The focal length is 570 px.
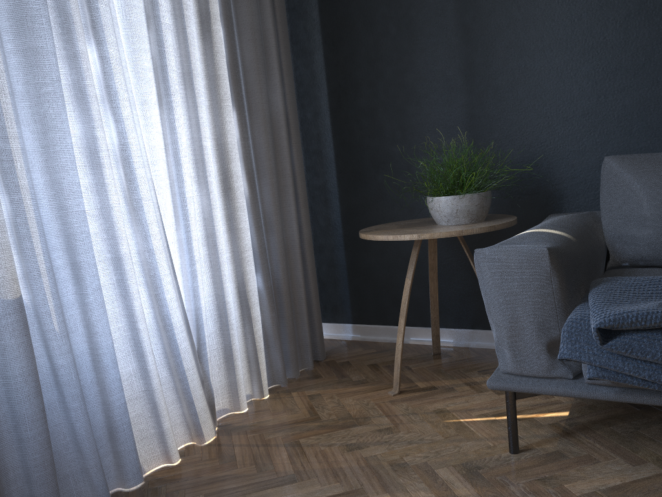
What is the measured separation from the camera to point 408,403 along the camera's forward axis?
2.06 metres

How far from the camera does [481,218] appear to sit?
2.07 meters

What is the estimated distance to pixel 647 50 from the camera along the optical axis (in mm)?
2072

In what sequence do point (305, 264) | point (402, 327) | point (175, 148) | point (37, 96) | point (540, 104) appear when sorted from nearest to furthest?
point (37, 96) < point (175, 148) < point (402, 327) < point (540, 104) < point (305, 264)

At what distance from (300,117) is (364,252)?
2.44 ft

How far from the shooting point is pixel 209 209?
202 centimetres

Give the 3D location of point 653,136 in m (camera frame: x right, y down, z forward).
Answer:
(1.19, -0.44, 2.11)

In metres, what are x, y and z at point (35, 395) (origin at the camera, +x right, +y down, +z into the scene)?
(-0.74, 0.34, 1.43)

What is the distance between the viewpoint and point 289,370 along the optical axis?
95.8 inches

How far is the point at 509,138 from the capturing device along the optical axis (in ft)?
7.77

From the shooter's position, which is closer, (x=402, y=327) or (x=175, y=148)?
(x=175, y=148)

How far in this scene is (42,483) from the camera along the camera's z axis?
1.45m

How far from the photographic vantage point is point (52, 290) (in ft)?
4.86

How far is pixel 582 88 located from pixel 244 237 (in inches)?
55.6

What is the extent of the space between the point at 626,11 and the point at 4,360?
2296 mm

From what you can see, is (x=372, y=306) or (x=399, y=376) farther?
(x=372, y=306)

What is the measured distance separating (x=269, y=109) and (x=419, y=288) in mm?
1068

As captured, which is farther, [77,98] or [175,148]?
[175,148]

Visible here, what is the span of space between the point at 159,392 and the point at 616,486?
1.28 meters

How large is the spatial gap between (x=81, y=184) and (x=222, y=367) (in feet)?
2.79

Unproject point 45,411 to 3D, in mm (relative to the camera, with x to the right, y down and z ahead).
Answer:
(-750, 403, 1507)

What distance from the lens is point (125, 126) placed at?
1672 mm

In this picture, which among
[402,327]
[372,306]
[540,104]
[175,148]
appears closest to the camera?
[175,148]
